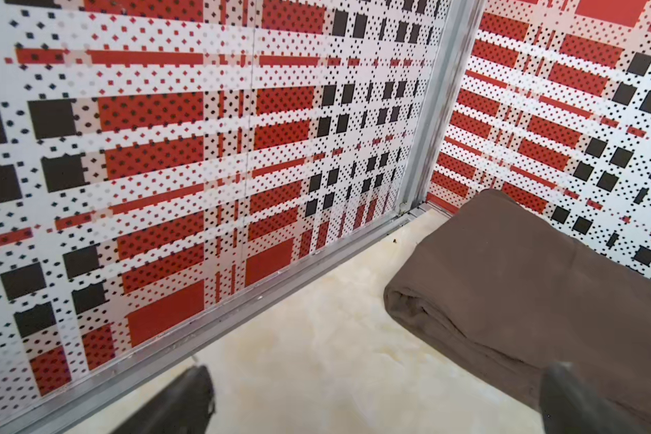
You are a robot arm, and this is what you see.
What's the distance from my viewpoint to the brown fabric @ (502, 292)? [cm] Answer: Around 36.3 cm
Compute the lateral displacement of the brown fabric @ (502, 292) from the center of the fingertips. [cm] Answer: Right by 13.6 cm
